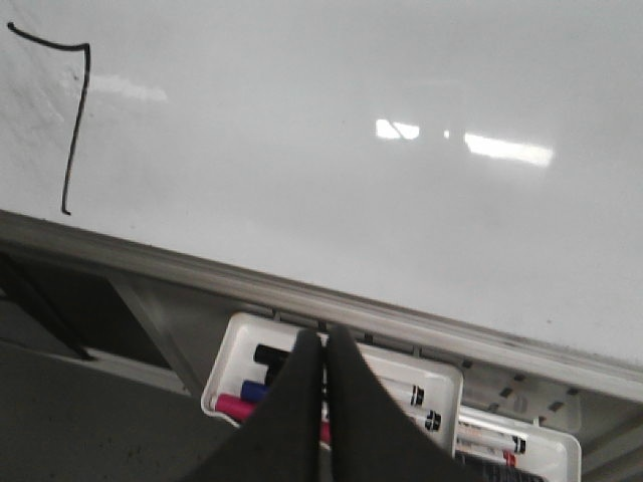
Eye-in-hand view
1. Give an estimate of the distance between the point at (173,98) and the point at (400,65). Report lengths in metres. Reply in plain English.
The point at (173,98) and the point at (400,65) are 0.12 m apart.
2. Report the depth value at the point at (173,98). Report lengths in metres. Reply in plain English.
As far as I can tell, the point at (173,98) is 0.27 m from the camera.
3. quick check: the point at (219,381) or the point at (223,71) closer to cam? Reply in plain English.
From the camera's viewpoint, the closer of the point at (219,381) and the point at (223,71) is the point at (223,71).
